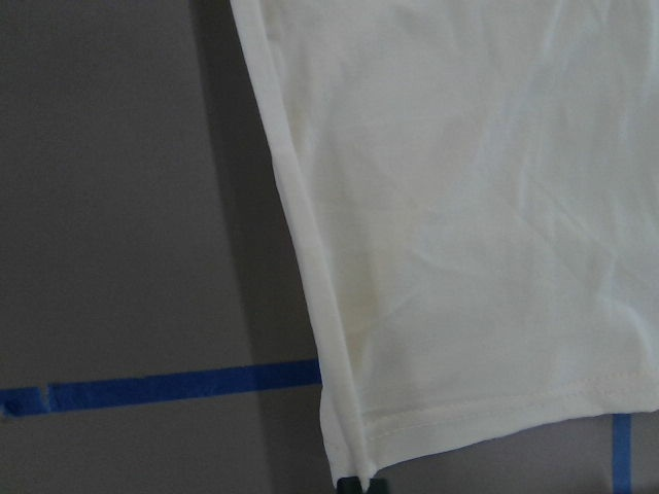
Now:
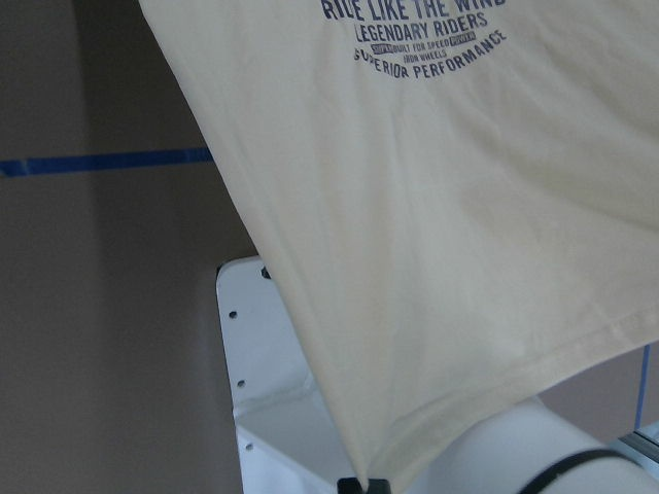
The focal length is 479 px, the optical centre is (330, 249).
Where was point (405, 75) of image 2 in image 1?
out of view
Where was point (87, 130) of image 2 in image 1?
[156, 331]
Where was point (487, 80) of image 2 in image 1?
out of view
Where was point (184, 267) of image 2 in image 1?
out of view
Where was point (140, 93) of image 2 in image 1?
[250, 267]
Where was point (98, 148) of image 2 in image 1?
[171, 362]
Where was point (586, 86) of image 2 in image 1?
out of view
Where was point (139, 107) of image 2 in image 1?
[247, 291]
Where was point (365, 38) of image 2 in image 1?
out of view
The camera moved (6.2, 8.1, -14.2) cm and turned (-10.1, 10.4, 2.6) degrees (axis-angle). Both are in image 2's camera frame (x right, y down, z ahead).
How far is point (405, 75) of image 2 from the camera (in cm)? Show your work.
Match in image 1: out of view, so can't triangulate
Depth ~ 30.9 cm
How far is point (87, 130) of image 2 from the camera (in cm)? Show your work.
Match in image 1: (156, 331)
Lens distortion: small
Without the rotation = (156, 331) rotated by (10.1, -10.4, -2.6) degrees = (56, 259)
Shift in y = 259 - 130 = 129 px
Pixels from centre = 259 - 249 = 10 px
Depth = (focal length * move down - pixels from centre * move ahead) / shift = (479 * 8.1 - 10 * (-14.2)) / 129 = (3879.9 - (-142)) / 129 = 4021.9 / 129 = 31.2 cm
